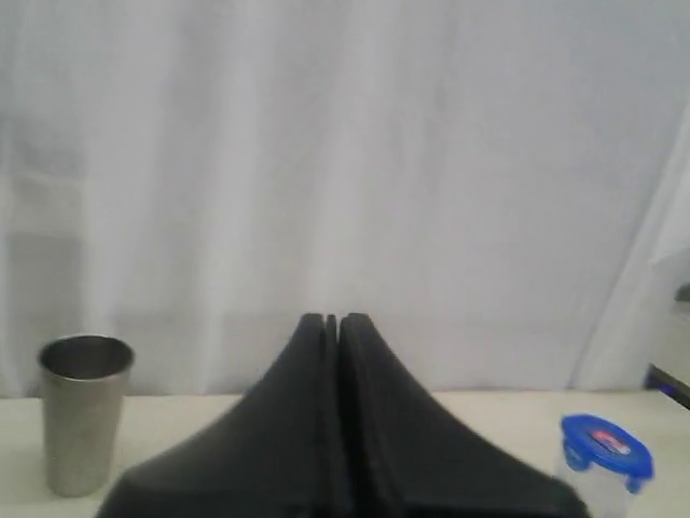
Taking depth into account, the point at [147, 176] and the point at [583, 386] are 926 millimetres apart.
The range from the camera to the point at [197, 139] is 658 millimetres.
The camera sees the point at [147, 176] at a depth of 652 millimetres.
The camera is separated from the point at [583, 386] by 1083 millimetres.
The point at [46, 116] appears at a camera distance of 592 millimetres.
